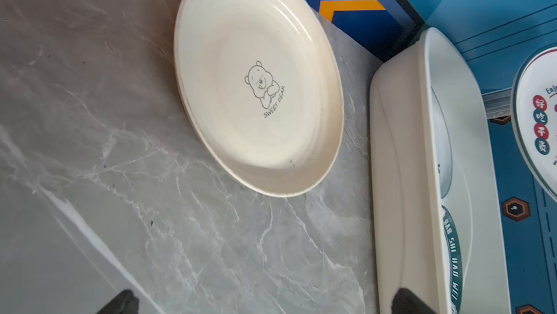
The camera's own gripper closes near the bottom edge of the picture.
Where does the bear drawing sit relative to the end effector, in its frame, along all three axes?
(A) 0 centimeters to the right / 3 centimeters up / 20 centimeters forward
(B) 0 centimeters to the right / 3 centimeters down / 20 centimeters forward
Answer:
A
